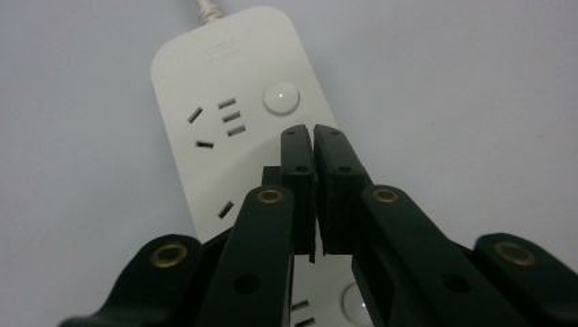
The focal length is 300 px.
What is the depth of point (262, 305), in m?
0.05
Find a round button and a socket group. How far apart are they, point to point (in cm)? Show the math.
Round button: at (281, 98), depth: about 12.6 cm
Socket group: at (211, 123), depth: about 12.8 cm
Gap across the image: about 3.2 cm
Depth gap = 12.8 - 12.6 = 0.2 cm
Distance = sqrt(gap across the image^2 + depth gap^2) = sqrt(3.2^2 + 0.2^2) = 3.2 cm
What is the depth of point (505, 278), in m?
0.06
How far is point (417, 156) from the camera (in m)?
0.15
